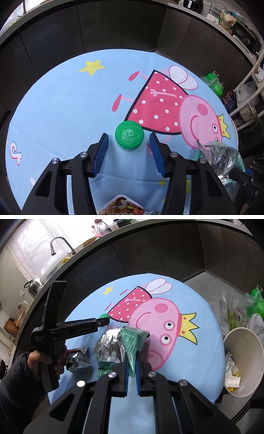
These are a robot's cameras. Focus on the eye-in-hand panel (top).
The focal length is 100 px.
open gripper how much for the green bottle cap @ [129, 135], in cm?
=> 3.7 cm.
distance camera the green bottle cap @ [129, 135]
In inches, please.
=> 4.9 in.
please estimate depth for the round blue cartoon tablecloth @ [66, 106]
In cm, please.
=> 14.4 cm.
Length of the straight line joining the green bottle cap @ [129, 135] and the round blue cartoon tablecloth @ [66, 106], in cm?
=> 11.3 cm.
